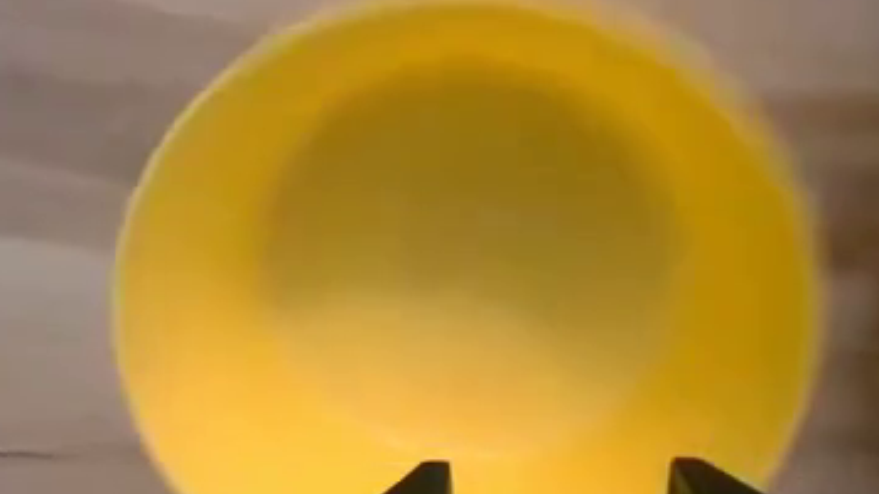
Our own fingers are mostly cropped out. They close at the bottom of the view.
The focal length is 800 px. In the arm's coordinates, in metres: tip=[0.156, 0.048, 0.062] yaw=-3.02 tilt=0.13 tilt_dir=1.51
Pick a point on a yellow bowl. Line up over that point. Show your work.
Yellow bowl: at (465, 242)
Spot straight below the gripper: (548, 277)
Gap right in the image ~ -0.018 m
Gap up in the image ~ 0.008 m
Image right, in the arm's axes = (cos(yaw), sin(yaw)) = (cos(-3.02), sin(-3.02)) = (-0.993, -0.121)
Image up, in the arm's axes = (-sin(yaw), cos(yaw)) = (0.121, -0.993)
Move = gap right * image right + gap up * image up = -0.018 * (-0.993, -0.121) + 0.008 * (0.121, -0.993) = (0.019, -0.006) m
Goal = tip + move = (0.156, 0.048) + (0.019, -0.006) = (0.175, 0.042) m
Length of the move = sqrt(0.019**2 + (-0.006)**2) = 0.01992 m
Lined up before the move (within 0.02 m)? 0.01992 < 0.02, so yes
